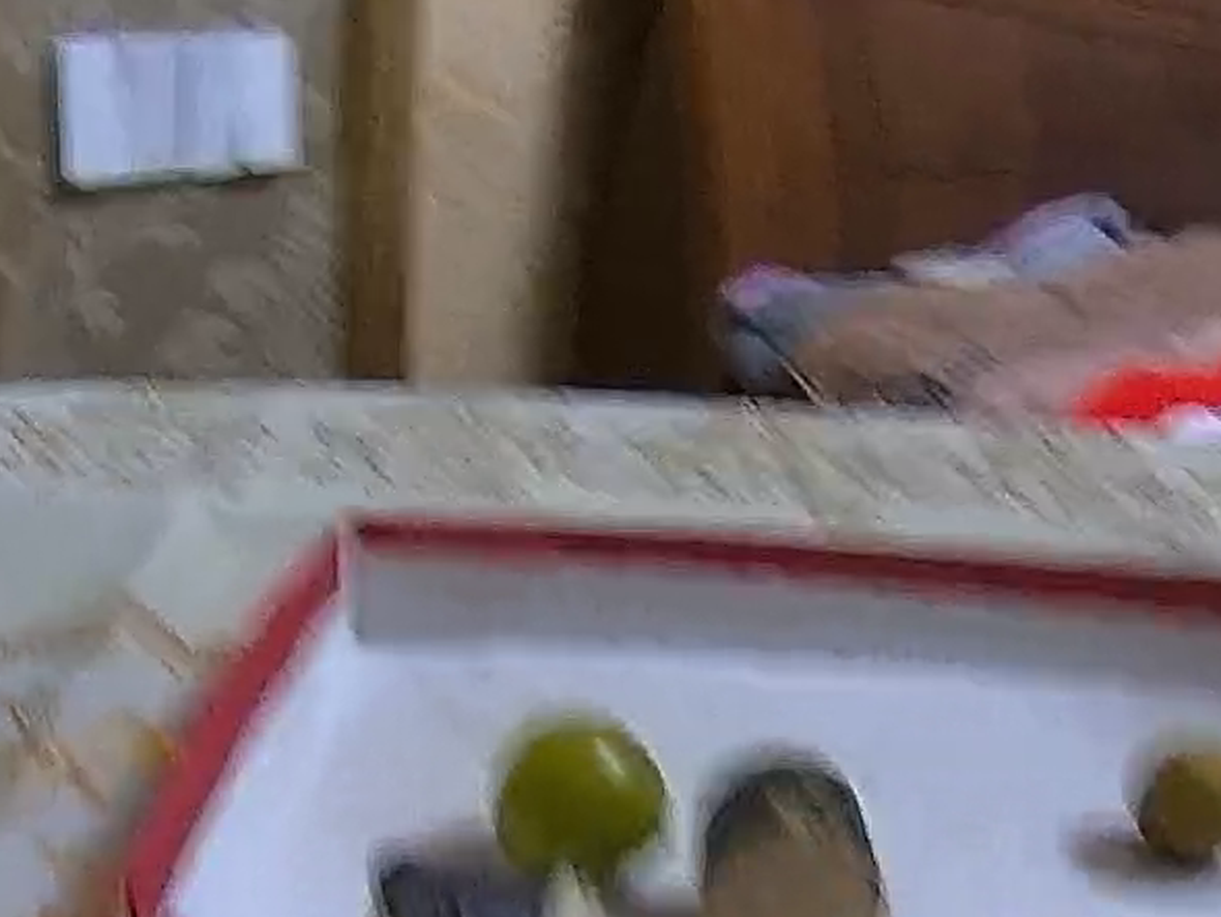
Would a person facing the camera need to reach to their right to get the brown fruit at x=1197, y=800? no
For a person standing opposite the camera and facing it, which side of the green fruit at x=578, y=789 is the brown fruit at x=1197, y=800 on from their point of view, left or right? left
